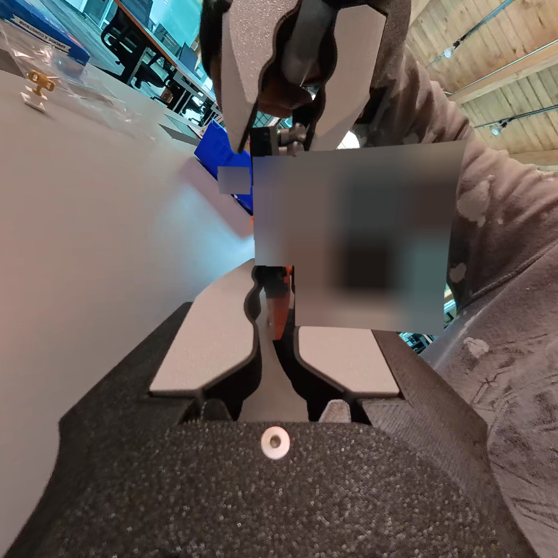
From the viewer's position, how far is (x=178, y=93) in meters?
3.291

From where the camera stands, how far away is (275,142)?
10.8 cm

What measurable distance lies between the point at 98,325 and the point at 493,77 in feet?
15.007

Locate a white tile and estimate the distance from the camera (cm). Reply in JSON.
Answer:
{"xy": [34, 102], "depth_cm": 24.9}

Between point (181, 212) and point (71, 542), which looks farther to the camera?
point (181, 212)

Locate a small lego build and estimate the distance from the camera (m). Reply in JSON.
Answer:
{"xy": [279, 306], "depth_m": 0.123}

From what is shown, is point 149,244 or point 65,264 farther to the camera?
point 149,244

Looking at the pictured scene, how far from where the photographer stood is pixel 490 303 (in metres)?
0.252

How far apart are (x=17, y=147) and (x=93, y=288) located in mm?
151

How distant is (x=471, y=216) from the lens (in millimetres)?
291

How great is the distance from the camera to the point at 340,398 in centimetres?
6.3

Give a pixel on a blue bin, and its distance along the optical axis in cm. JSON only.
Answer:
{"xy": [220, 147], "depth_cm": 62.9}

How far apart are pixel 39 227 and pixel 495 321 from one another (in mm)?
395

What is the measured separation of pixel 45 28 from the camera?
32.4cm

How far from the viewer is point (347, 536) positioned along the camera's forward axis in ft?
0.124

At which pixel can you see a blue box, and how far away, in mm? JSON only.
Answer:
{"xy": [45, 37], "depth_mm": 329}

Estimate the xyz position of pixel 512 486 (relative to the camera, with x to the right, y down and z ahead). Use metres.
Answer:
(0.155, 0.138, 0.157)

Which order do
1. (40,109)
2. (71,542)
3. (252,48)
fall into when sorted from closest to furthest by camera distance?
(71,542) < (252,48) < (40,109)

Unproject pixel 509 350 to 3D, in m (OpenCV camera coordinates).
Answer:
(0.206, 0.064, 0.212)

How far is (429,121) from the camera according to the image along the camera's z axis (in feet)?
0.857
